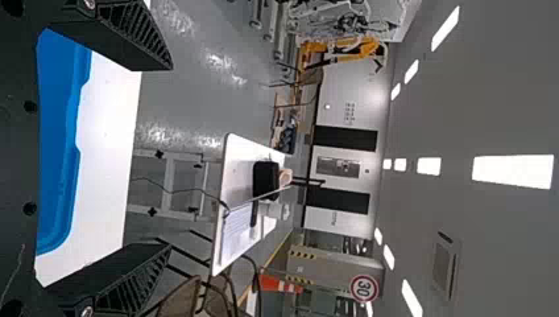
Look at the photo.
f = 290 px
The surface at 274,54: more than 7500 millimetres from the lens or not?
Nope
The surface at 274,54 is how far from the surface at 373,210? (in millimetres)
6516 millimetres
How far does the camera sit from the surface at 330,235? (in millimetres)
9142 millimetres
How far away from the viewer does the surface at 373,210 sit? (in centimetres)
902 centimetres
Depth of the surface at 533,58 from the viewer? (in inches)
101 inches
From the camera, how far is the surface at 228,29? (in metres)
2.67 metres
